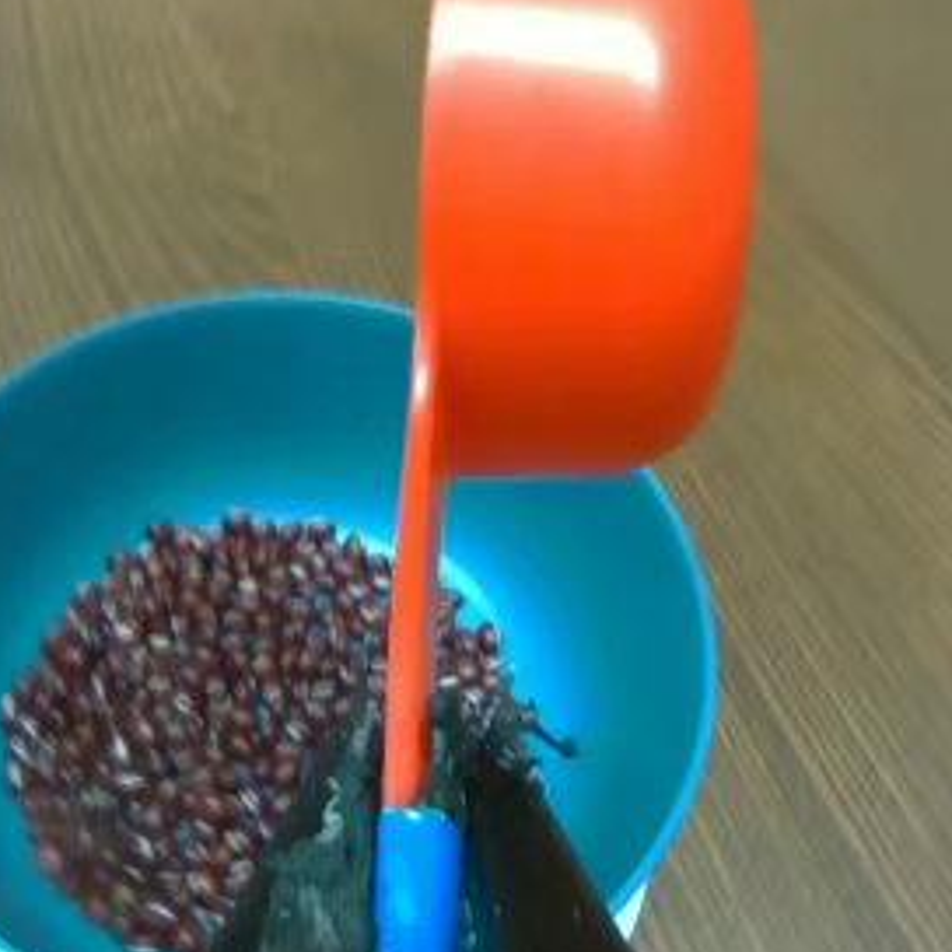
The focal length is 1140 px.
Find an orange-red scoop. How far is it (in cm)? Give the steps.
Pixel: (586, 145)
Endpoints: (416, 338), (727, 359)
Size in the image = √((727 - 416)² + (359 - 338)²) = 312 px
Real size ≈ 2.8 cm
Distance from the camera = focal length × real size / size in the image = 1140 × 2.8 / 312 = 10.2 cm
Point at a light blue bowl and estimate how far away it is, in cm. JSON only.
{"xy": [222, 404], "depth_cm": 29.4}
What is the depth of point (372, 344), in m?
0.290
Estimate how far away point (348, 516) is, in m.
0.311
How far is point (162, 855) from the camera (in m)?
0.238
